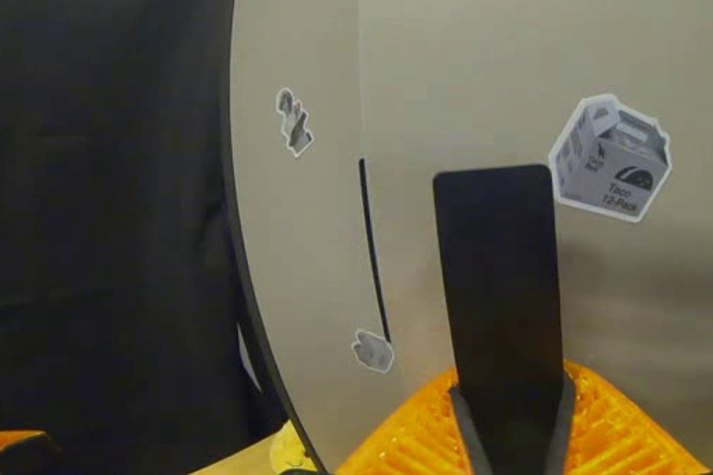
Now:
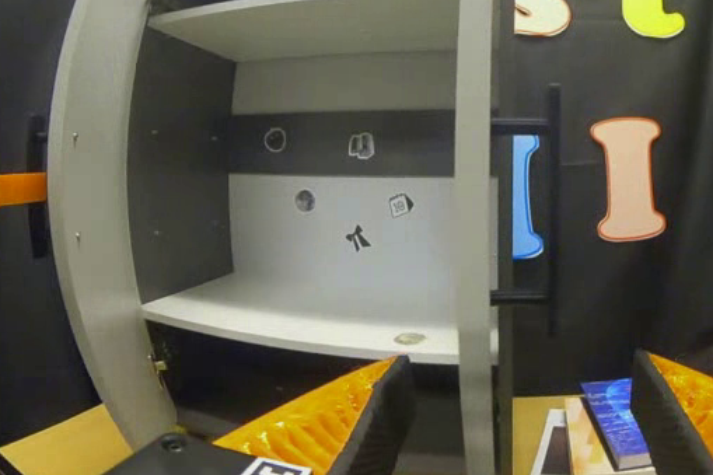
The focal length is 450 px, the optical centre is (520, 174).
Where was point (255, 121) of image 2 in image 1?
hidden
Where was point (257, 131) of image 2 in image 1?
hidden
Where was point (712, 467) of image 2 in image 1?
on the gripper
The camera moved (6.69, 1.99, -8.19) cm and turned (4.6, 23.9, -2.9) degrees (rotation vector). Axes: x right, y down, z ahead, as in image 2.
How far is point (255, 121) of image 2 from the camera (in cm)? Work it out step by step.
In image 1: hidden, so can't triangulate
Depth ≈ 47.4 cm
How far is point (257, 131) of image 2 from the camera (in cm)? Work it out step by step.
In image 1: hidden, so can't triangulate
Depth ≈ 47.5 cm
